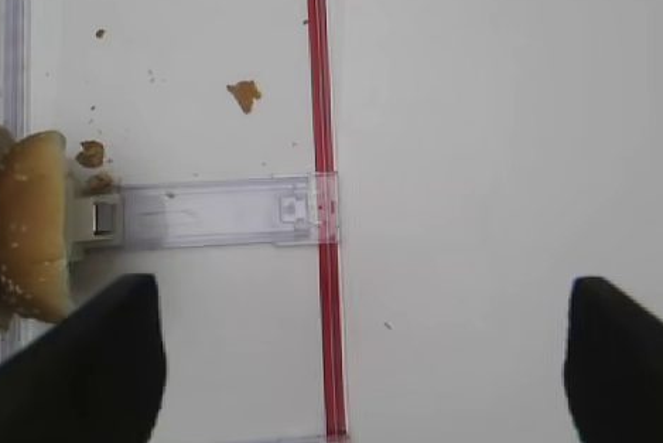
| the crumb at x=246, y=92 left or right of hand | Left |
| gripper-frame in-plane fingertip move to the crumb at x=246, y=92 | Left: 63mm, down: 41mm |
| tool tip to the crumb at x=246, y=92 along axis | 262mm |
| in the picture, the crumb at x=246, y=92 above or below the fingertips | Above |
